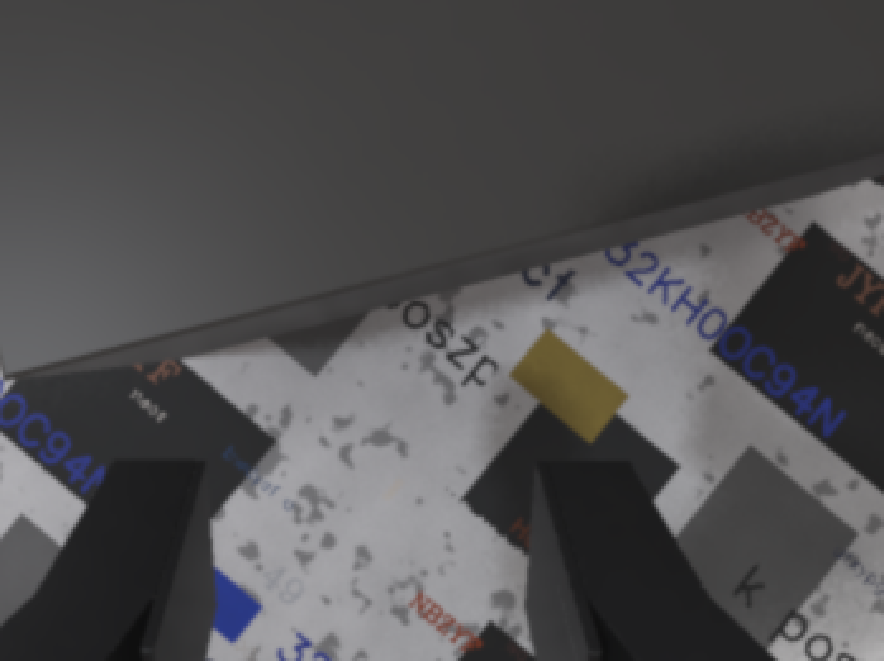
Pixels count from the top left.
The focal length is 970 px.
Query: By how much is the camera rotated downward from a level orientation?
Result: 85°
